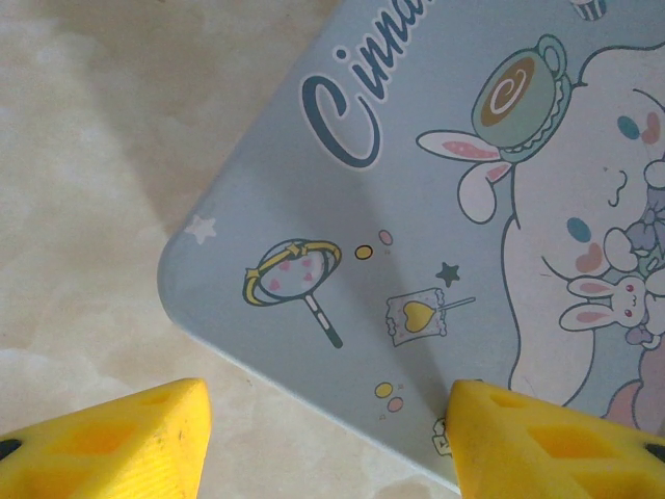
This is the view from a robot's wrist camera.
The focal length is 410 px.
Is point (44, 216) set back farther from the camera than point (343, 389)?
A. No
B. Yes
B
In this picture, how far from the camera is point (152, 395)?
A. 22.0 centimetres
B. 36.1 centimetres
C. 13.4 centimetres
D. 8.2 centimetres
D
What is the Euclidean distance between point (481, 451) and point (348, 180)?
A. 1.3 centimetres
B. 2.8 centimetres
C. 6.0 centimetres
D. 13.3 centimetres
C
